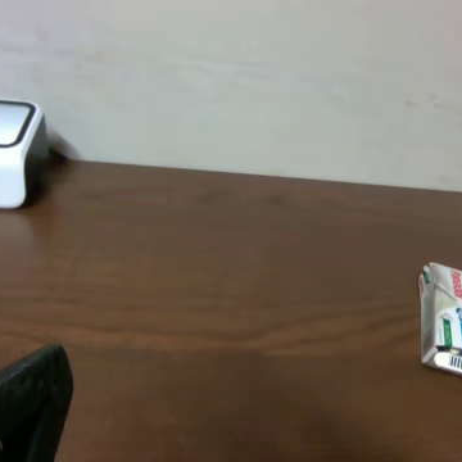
Looking at this frame, how far are the fingertips from the barcode at (x=461, y=363)? Tell me briefly.
Measured from the fingertips, the barcode at (x=461, y=363) is 274 mm away.

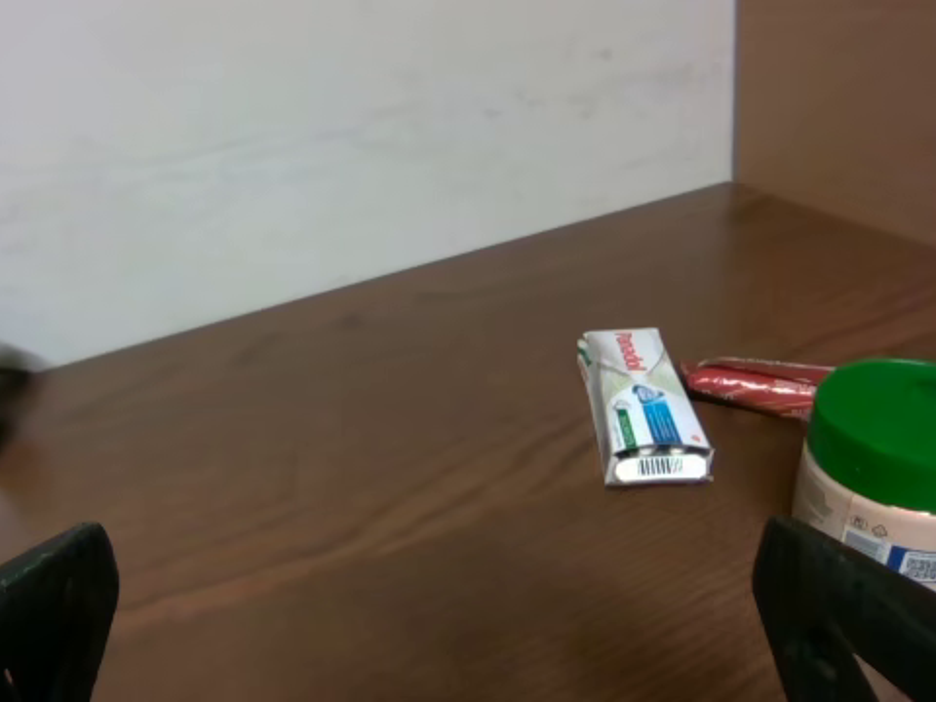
Looking at this frame, how far are the fingertips from the barcode at (x=925, y=564)? Tell me briefly.
Measured from the fingertips, the barcode at (x=925, y=564) is 227 mm away.

